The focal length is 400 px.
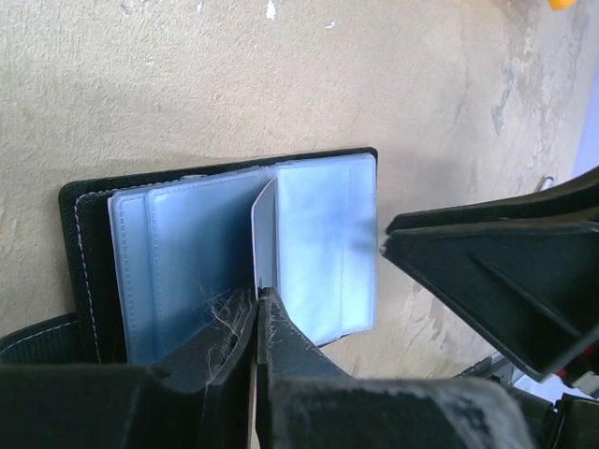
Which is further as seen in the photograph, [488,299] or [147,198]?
[488,299]

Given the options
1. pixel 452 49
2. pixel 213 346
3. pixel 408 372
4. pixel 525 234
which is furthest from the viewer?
pixel 408 372

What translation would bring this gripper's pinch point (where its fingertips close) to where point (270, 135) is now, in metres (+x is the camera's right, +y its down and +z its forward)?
(0.003, -0.064, 0.022)

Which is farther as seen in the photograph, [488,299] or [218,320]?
[488,299]

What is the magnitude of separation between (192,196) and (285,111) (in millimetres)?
60

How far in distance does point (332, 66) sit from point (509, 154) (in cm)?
27.5

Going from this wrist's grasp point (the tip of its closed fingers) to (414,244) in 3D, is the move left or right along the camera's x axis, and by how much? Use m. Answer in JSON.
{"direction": "right", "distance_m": 0.065}

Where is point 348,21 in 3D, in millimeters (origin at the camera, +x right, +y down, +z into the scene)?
(23, -96, 192)

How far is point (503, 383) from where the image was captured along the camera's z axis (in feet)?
1.462

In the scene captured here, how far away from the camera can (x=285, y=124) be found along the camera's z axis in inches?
6.86

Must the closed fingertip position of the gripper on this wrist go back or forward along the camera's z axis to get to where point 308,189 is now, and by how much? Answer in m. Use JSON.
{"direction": "forward", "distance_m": 0.035}

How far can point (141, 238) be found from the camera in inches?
5.04

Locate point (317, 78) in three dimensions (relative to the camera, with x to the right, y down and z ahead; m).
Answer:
(0.008, -0.066, 0.184)

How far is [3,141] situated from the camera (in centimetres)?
10.1

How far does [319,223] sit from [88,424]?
0.536ft

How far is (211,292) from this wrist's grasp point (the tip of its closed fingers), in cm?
1.9

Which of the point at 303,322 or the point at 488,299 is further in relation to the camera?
the point at 303,322

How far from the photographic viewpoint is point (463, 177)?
1.063 feet

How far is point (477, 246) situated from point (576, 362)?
6.0cm

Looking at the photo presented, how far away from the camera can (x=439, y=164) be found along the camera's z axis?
28.9cm

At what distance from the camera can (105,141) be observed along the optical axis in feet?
0.395

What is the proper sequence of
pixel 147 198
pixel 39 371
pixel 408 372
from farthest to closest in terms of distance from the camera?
1. pixel 408 372
2. pixel 147 198
3. pixel 39 371

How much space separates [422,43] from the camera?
24.4 cm

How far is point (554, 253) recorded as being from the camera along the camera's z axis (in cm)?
15.8

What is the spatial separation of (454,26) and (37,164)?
26.2 centimetres

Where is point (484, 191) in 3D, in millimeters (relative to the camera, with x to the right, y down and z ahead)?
(164, -29, 365)

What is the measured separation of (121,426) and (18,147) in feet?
0.339
